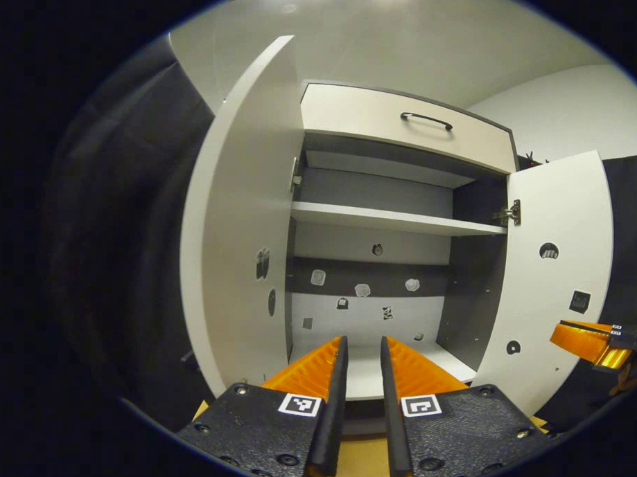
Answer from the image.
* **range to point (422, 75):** 139.4 cm
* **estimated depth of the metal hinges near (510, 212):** 34.9 cm
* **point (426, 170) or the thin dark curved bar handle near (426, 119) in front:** The thin dark curved bar handle near (426, 119)
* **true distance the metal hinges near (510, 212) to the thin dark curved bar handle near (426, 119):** 30.4 cm
